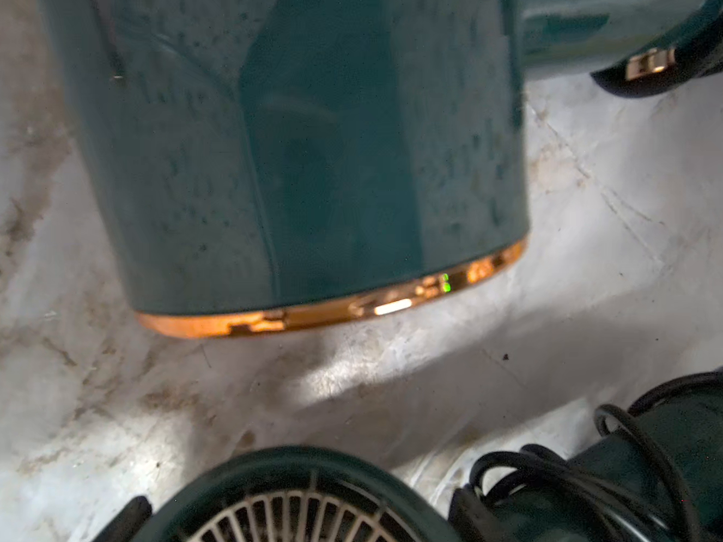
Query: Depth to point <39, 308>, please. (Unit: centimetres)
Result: 8.8 centimetres
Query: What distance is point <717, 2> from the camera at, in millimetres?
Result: 101 millimetres
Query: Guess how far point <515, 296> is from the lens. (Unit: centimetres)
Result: 15.3 centimetres
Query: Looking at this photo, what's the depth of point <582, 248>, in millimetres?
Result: 162 millimetres
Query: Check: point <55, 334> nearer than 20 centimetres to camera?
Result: yes
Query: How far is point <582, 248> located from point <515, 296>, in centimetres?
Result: 3.4 centimetres
